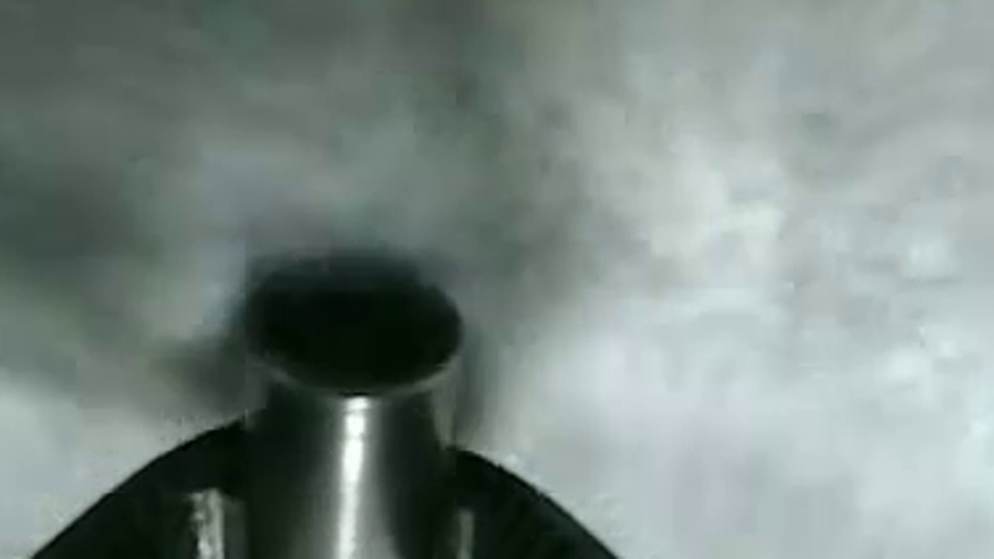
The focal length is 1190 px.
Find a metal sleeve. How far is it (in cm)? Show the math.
Pixel: (349, 428)
Edge pixels: (247, 452), (453, 457)
Apparent span = √((453 - 247)² + (457 - 452)²) = 206 px
True span ≈ 2.0 cm
Distance from the camera = focal length · true span / apparent span = 1190 · 2.0 / 206 = 11.6 cm
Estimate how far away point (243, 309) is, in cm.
13.0
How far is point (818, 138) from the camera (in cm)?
11.8
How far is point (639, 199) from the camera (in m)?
0.12
